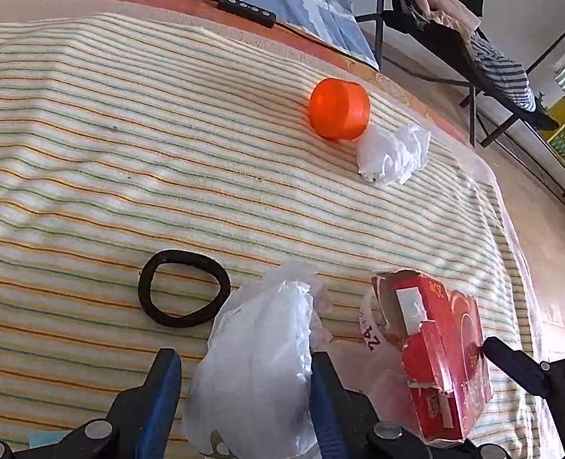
Would you say the torn red medicine box @ column 442, row 362 lies more than 0.22 m from where the camera is? (yes/no) No
Would you say point column 191, row 433 lies more than 0.2 m from where the camera is? (yes/no) No
Would you say point column 292, row 19 lies more than 0.24 m from where the camera is? (yes/no) Yes
Would you say the controller @ column 245, row 8 lies more than 0.2 m from where the camera is? (yes/no) Yes
Would you say the crumpled white plastic bag @ column 257, row 374 lies more than 0.24 m from where the camera is? (yes/no) No
